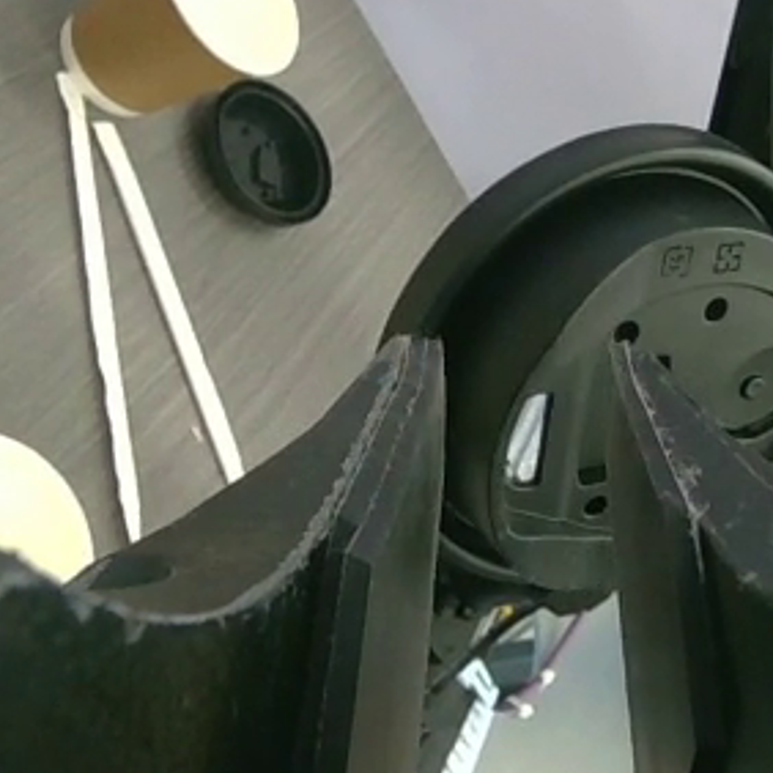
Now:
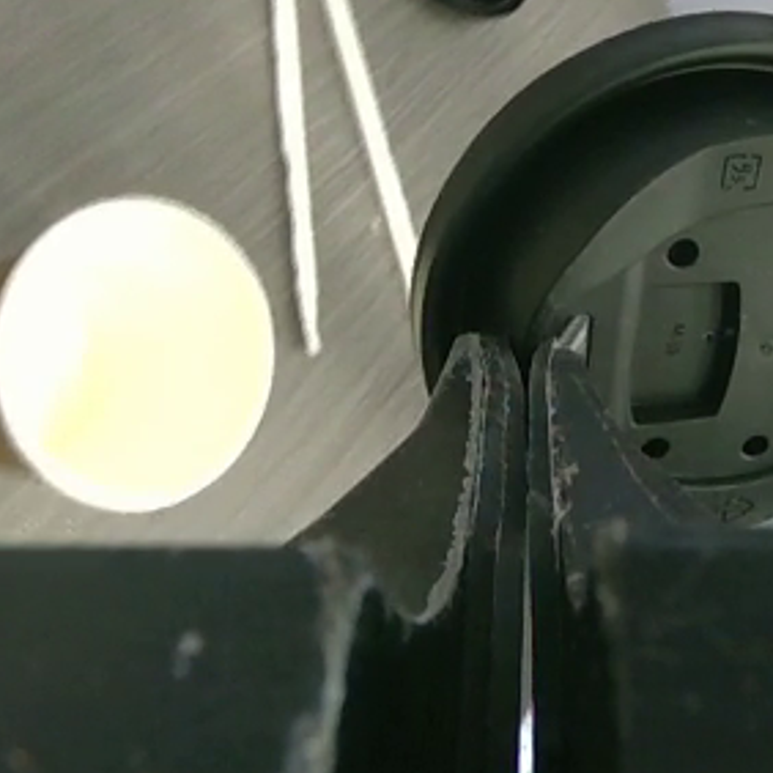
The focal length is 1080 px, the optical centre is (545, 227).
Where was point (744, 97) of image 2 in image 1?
moved
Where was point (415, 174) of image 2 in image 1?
[233, 377]
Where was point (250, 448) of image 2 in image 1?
hidden
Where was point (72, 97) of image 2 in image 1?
out of view
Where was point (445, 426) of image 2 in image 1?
on the gripper
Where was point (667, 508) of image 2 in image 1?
on the gripper
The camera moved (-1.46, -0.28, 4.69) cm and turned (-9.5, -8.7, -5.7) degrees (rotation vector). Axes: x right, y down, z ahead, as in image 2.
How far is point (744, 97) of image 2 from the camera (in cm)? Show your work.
Same point in image 1: it moved, so can't triangulate
Depth ~ 14.6 cm
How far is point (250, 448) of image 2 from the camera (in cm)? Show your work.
Same point in image 1: hidden, so can't triangulate
Depth ~ 44.1 cm
